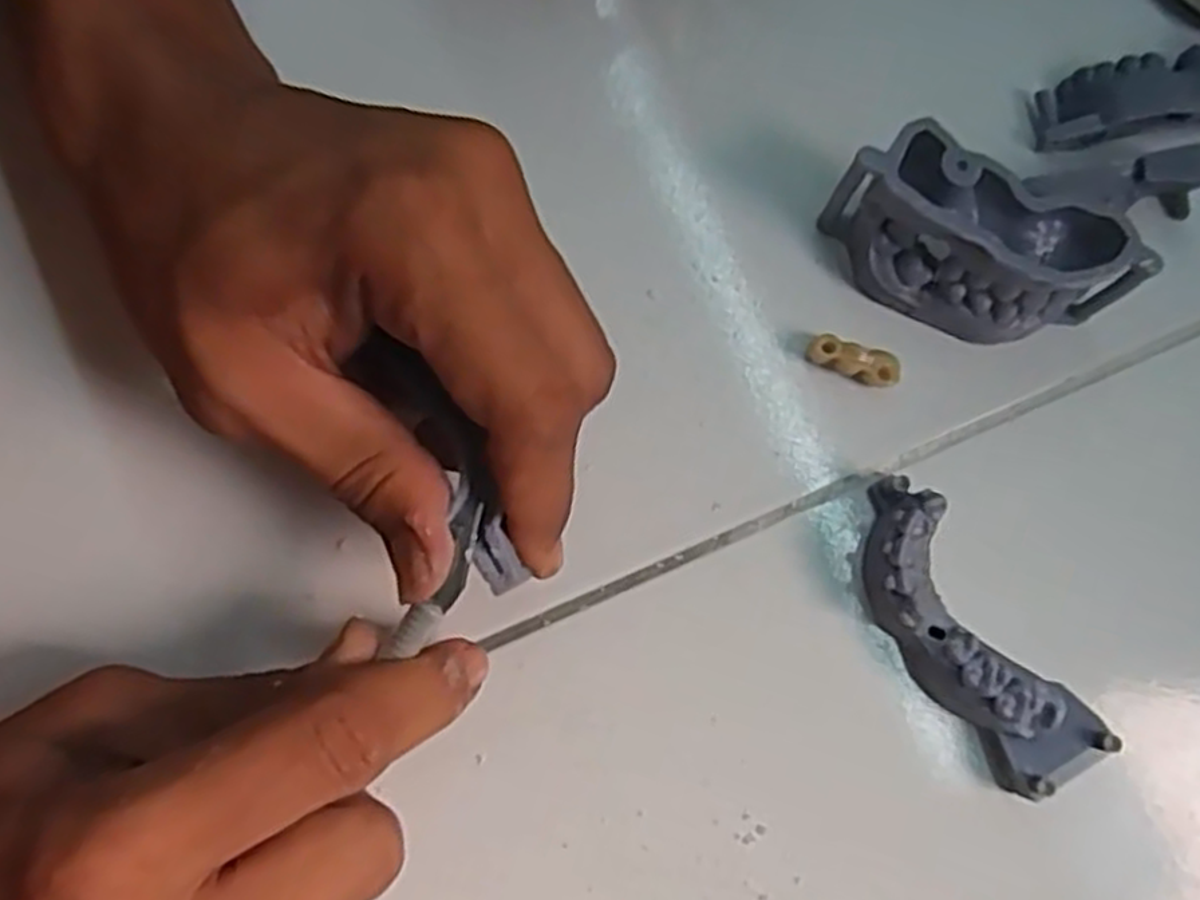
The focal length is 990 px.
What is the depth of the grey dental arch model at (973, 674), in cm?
26.3
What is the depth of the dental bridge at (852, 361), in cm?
27.9
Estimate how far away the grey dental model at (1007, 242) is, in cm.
27.1
